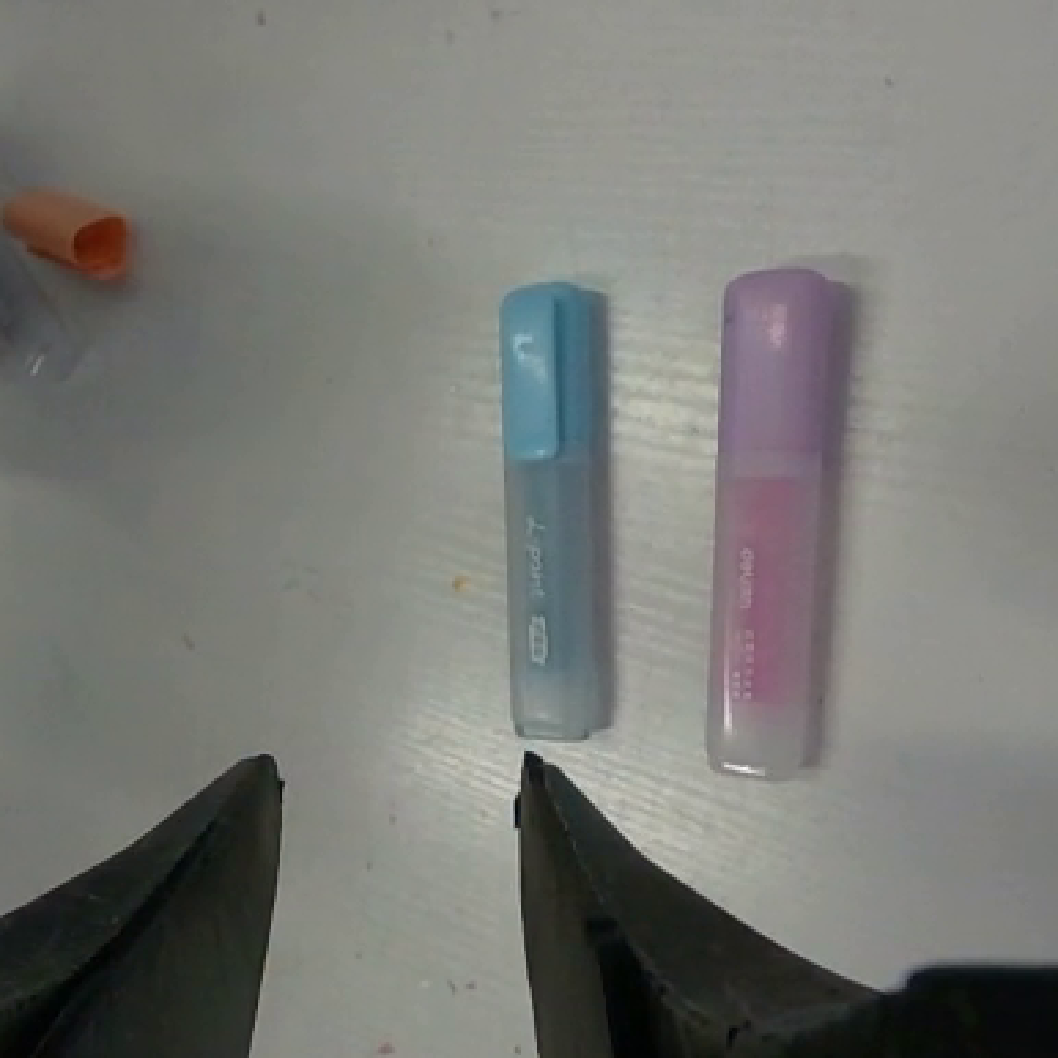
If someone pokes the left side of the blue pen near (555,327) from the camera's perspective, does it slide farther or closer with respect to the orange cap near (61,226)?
Farther

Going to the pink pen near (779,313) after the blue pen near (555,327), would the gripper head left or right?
Right

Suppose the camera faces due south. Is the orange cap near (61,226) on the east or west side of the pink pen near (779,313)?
East

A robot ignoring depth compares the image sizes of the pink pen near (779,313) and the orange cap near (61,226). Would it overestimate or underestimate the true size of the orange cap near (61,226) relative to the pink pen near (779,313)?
Underestimate

